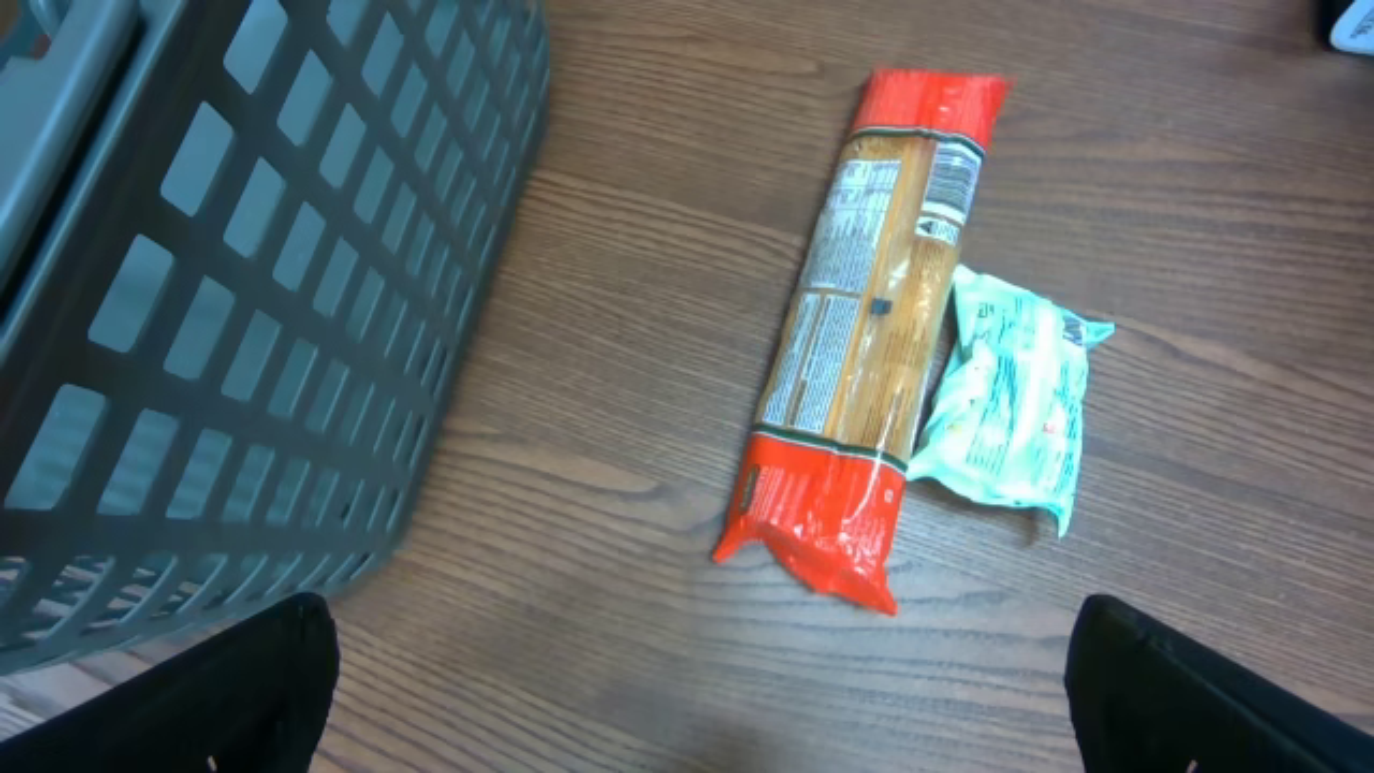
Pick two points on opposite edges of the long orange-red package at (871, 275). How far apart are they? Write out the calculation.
Actual size: about 28.3 cm
Edge pixels: (805, 582), (915, 72)
Size in the image = sqrt((915 - 805)^2 + (582 - 72)^2) = 522 px
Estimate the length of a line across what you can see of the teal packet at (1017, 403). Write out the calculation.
Actual size: about 6.6 cm
Edge pixels: (941, 385), (1081, 418)
Size in the image = sqrt((1081 - 941)^2 + (418 - 385)^2) = 144 px
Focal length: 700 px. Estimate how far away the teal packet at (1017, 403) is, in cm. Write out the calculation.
Depth = focal length * actual size / size in the image = 700 * 6.6 / 144 = 32.1 cm
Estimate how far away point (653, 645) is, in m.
0.347
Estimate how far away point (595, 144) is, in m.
0.431
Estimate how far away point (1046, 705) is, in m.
0.329
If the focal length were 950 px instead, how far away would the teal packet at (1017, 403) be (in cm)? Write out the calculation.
Depth = focal length * actual size / size in the image = 950 * 6.6 / 144 = 43.5 cm
